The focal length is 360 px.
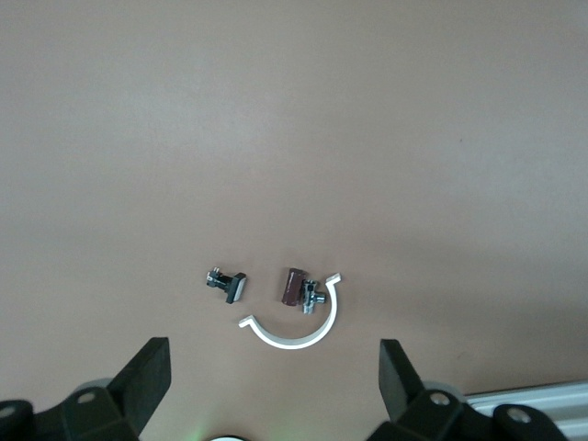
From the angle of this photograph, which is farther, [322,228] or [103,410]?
[322,228]

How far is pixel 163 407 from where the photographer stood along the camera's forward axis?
2.235ft

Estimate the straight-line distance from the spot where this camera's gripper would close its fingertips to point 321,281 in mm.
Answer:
474

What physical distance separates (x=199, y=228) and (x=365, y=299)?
320 millimetres

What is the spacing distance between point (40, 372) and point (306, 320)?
524mm

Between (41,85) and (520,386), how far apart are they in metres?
1.002

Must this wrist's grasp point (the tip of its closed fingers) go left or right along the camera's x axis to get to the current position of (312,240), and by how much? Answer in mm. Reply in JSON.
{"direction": "right", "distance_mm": 38}

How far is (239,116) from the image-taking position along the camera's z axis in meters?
0.598

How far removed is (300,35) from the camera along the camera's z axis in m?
0.575

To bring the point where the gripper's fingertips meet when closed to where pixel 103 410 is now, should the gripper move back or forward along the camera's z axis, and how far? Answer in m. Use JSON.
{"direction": "back", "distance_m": 0.066}

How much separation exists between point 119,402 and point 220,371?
603 millimetres

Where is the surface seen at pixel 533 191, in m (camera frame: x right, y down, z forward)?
(0.400, -0.056, 0.597)

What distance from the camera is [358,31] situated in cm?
57.1

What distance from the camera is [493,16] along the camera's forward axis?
560mm

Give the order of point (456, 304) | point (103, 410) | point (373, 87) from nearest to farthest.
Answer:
point (103, 410)
point (373, 87)
point (456, 304)

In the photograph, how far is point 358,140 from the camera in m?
0.596

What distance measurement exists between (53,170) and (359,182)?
0.537m

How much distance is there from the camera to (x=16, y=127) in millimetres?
615

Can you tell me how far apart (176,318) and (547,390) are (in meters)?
0.679

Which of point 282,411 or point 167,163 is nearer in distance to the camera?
point 167,163

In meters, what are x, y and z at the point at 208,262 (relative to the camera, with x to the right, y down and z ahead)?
(-0.159, 0.068, 0.637)

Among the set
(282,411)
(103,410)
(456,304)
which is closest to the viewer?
(103,410)

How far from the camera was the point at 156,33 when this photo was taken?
584mm

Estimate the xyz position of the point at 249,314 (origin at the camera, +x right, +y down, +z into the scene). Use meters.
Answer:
(-0.086, 0.164, 0.648)

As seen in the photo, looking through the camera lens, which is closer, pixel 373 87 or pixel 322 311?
pixel 373 87

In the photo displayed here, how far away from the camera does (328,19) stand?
0.570m

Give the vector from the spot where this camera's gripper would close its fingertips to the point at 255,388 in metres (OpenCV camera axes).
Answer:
(-0.067, 0.246, 0.504)
